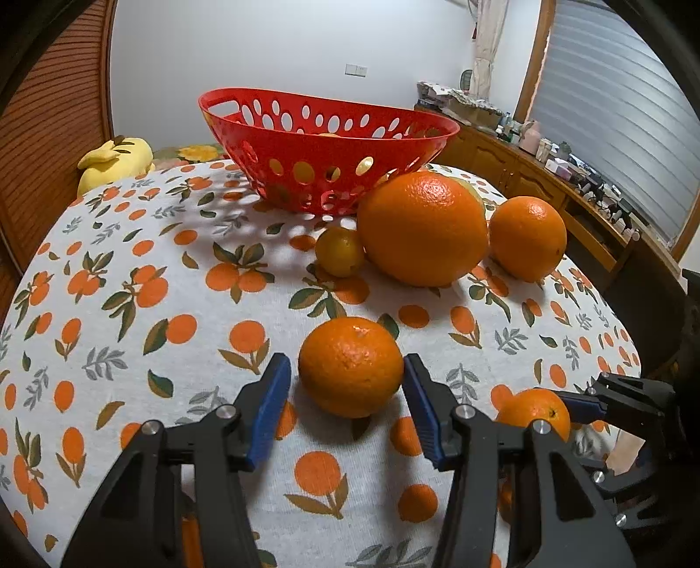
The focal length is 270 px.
Which of the spot at (x=376, y=200) or the spot at (x=429, y=90) is the shorter distance from the camera? The spot at (x=376, y=200).
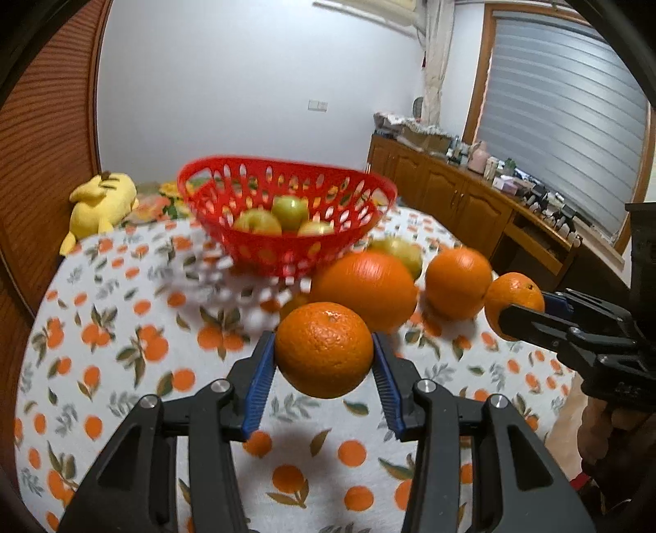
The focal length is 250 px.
Which of the spot at (x=478, y=196) or the spot at (x=272, y=295) is the shorter distance from the camera? The spot at (x=272, y=295).
